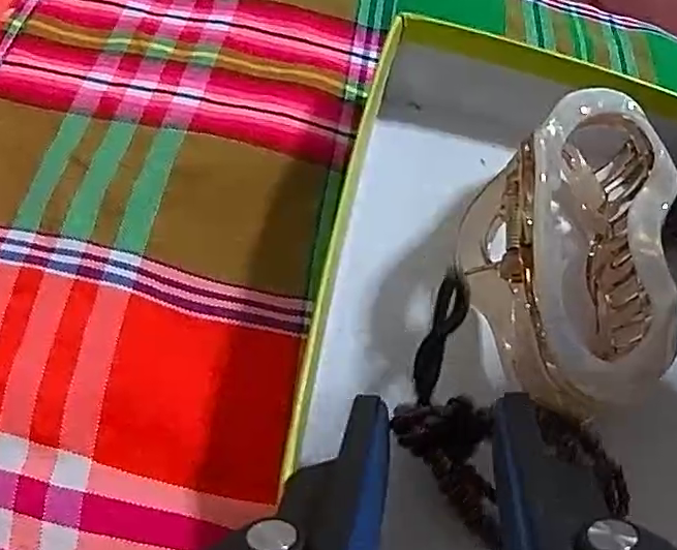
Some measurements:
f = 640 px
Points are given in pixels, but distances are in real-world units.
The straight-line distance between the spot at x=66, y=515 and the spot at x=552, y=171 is 13 cm.
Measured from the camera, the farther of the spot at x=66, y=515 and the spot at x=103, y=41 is the spot at x=103, y=41.
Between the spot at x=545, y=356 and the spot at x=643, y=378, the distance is 2 cm.
